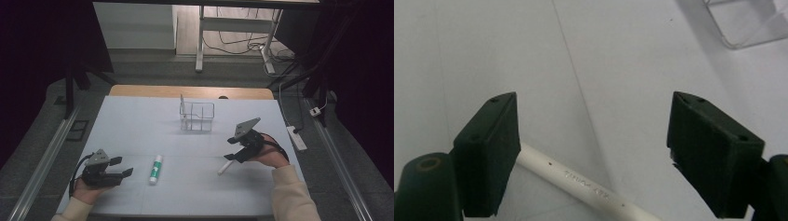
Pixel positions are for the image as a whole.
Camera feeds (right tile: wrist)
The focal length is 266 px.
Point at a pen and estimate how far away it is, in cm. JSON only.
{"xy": [587, 188], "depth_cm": 15.3}
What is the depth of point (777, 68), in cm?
19.6
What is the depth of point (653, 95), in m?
0.186
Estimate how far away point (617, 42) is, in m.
0.201
